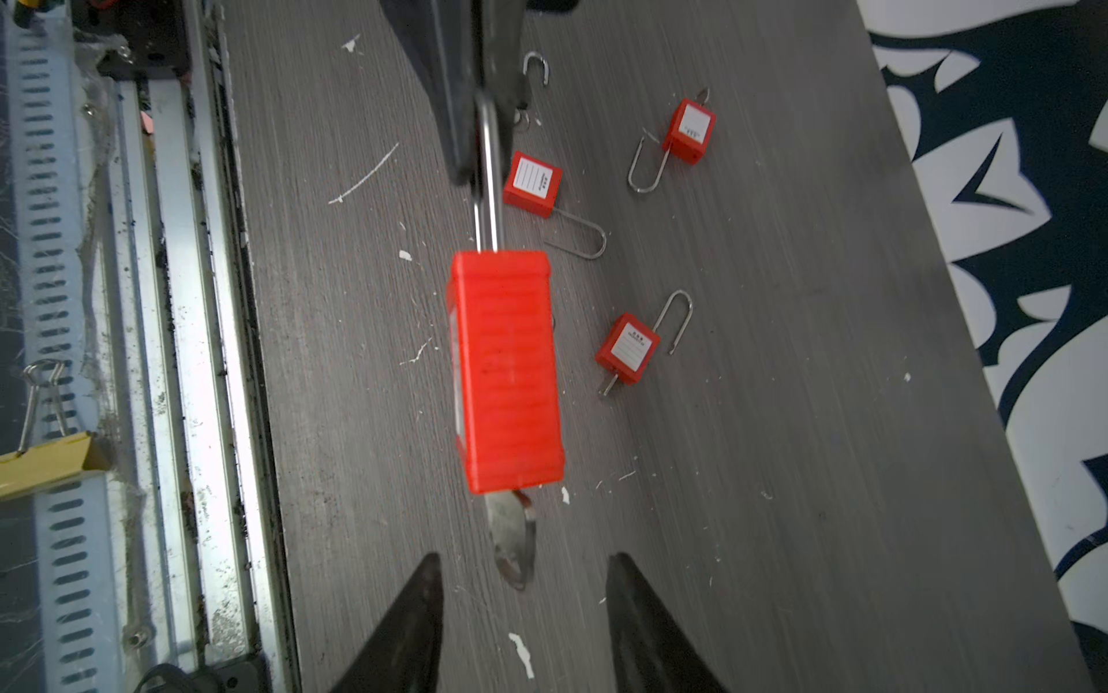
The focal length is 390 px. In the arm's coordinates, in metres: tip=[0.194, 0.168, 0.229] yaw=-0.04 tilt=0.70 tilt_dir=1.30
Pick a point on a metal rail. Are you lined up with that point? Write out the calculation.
Metal rail: at (179, 301)
Where the gripper would land if lowered vertically: (525, 570)
Error right in the image ~ -0.220 m
Error up in the image ~ 0.125 m
Image right, in the arm's axes = (cos(yaw), sin(yaw)) = (cos(-0.04), sin(-0.04)) = (0.999, -0.040)
Image up, in the arm's axes = (-sin(yaw), cos(yaw)) = (0.040, 0.999)
Move = error right * image right + error up * image up = -0.220 * (0.999, -0.040) + 0.125 * (0.040, 0.999) = (-0.215, 0.134) m
New position = tip + move = (0.194, 0.168) + (-0.215, 0.134) = (-0.021, 0.302) m
Length of the move = sqrt((-0.215)**2 + 0.134**2) = 0.253 m
Lined up (within 0.02 m)? 0.253 >= 0.02, so no
